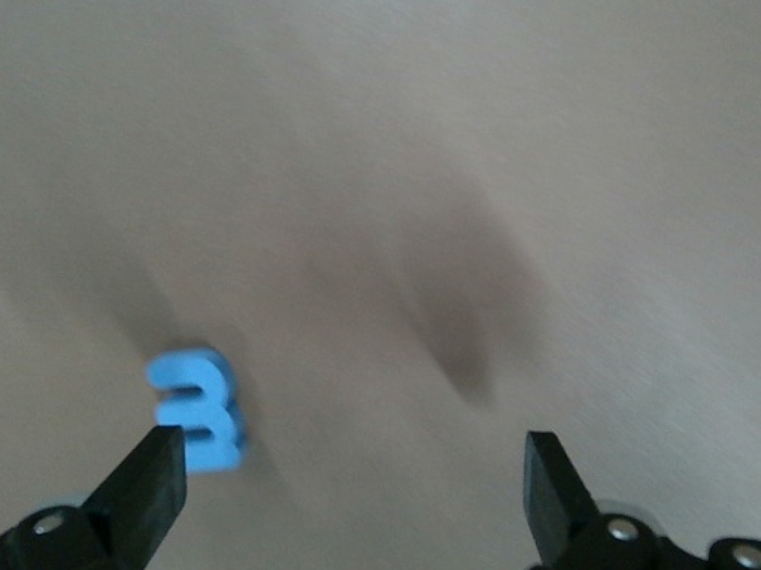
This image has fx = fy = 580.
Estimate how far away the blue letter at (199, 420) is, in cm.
18.9
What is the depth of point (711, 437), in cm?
17.5
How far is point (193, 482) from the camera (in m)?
0.192
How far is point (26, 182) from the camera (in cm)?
17.8
